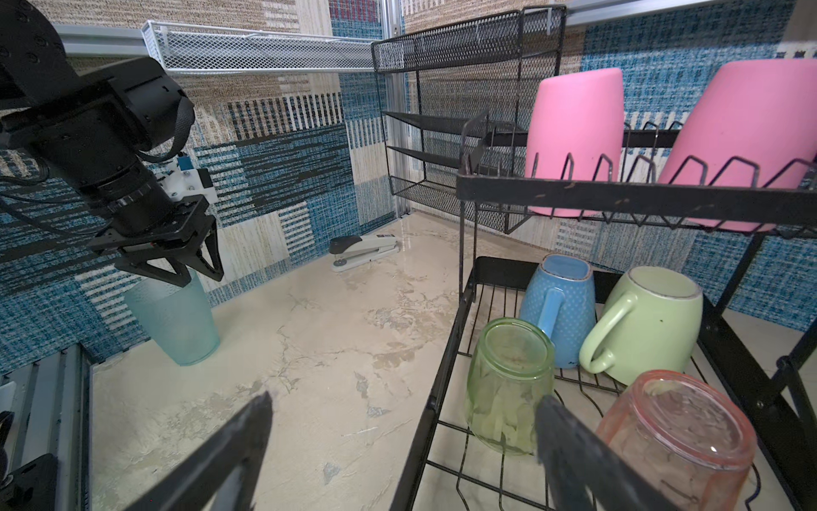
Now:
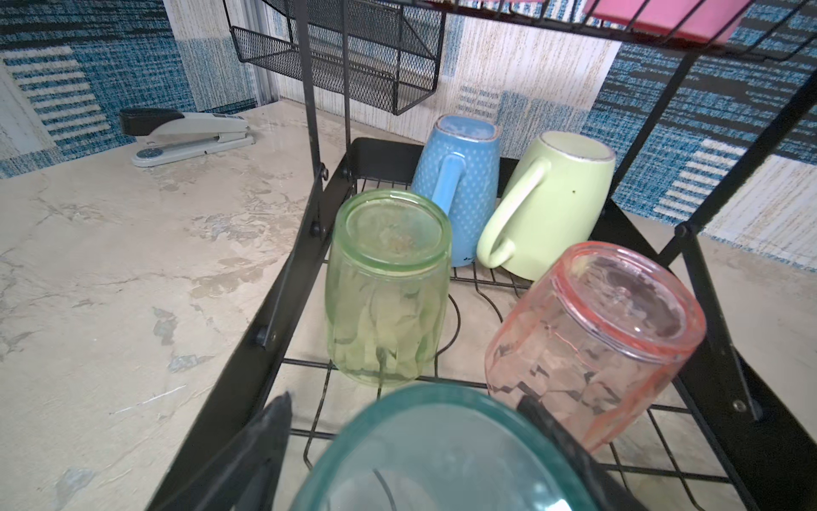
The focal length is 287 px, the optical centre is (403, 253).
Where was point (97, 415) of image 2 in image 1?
[336, 435]
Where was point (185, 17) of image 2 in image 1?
[361, 171]
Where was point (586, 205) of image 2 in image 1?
[676, 330]
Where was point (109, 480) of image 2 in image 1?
[347, 474]
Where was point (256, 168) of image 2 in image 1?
[402, 272]
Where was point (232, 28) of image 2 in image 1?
[390, 177]
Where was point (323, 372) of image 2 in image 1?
[463, 435]
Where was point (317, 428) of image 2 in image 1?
[462, 473]
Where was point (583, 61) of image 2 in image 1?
hidden
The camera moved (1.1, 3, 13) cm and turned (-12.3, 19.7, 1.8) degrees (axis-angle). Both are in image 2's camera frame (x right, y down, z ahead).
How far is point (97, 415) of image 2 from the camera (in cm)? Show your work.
Match in image 1: (336, 435)
Lens distortion: small, but non-square pixels can throw off triangulation
Estimated depth ≈ 17.9 cm
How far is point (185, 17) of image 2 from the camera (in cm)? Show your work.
Match in image 1: (361, 171)
Lens distortion: small, but non-square pixels can throw off triangulation
Estimated depth ≈ 49.2 cm
